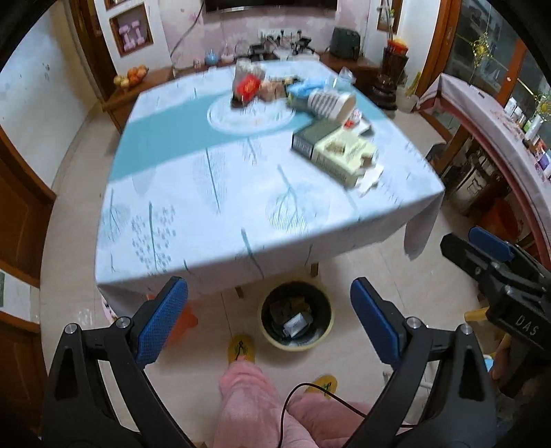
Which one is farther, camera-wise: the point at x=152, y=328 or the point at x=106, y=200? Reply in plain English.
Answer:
It would be the point at x=106, y=200.
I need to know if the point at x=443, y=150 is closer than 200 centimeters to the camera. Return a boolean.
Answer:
true
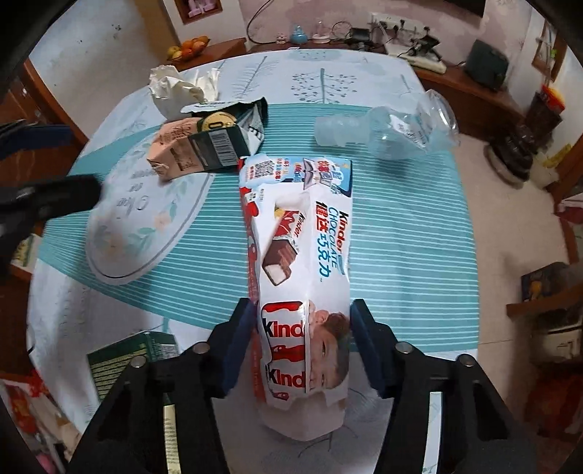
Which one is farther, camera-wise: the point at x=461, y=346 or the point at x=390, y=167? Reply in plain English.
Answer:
It would be the point at x=390, y=167.
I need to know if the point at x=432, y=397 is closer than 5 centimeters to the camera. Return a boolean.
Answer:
false
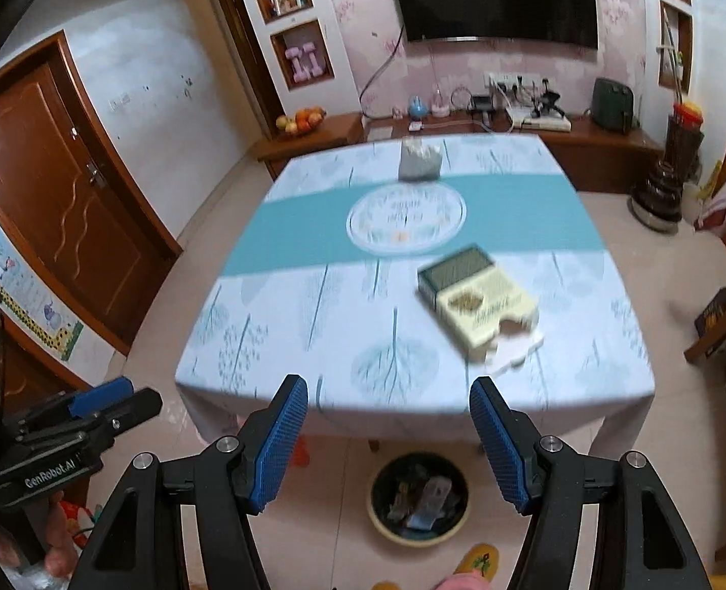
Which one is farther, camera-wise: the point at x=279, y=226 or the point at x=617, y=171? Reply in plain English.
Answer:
It would be the point at x=617, y=171.
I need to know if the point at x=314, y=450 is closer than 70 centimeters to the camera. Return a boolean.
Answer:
false
